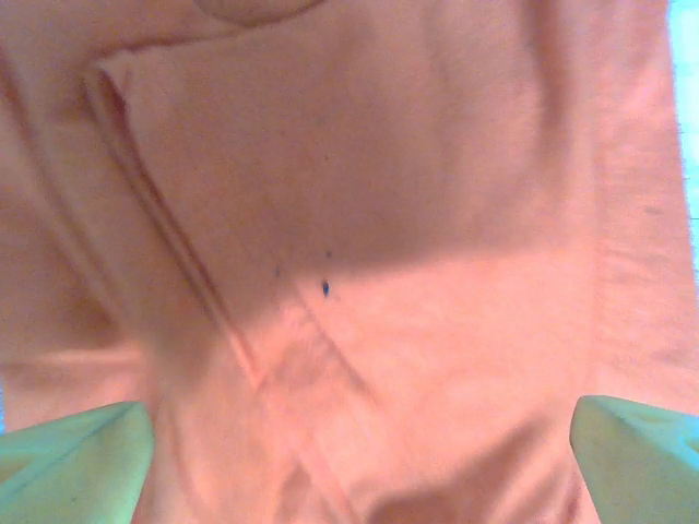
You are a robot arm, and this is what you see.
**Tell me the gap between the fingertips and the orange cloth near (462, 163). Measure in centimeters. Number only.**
8.8

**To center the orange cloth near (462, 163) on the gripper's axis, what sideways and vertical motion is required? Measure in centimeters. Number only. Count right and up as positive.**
(3.4, 4.0)

